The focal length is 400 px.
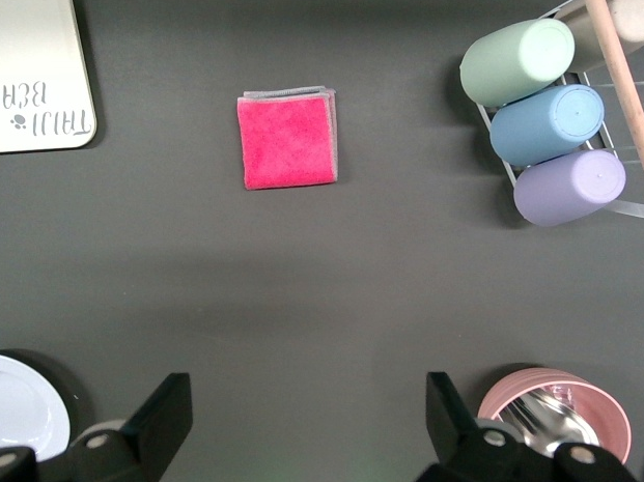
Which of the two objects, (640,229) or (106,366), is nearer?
(640,229)

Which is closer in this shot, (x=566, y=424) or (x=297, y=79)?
(x=297, y=79)

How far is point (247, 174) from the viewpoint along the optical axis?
1.733 ft

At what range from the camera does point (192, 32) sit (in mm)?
505

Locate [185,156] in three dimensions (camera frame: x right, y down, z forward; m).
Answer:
(-0.183, -0.114, 0.539)

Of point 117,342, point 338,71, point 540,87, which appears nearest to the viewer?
point 540,87

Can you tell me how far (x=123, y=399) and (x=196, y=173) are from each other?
378mm

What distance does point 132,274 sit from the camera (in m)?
0.58

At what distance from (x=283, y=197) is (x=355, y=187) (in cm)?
9.8

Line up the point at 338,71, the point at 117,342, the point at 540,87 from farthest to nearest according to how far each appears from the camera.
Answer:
the point at 117,342, the point at 338,71, the point at 540,87

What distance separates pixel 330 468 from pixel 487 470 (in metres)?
0.63

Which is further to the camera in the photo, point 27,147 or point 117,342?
point 117,342

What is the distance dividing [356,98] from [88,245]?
16.72 inches

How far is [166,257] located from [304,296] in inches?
8.04

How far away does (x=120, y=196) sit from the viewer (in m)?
0.56

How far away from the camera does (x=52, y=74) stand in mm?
520

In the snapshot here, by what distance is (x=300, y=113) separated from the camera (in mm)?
507

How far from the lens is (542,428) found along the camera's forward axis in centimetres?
55.4

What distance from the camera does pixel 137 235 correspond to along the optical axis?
0.57m

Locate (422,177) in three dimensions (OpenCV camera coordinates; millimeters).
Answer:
(134, -84, 534)

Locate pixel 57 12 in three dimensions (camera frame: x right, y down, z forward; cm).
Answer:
(-33.0, -28.5, 50.4)

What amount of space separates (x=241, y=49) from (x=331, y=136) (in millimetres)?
157

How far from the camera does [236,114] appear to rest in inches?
20.65
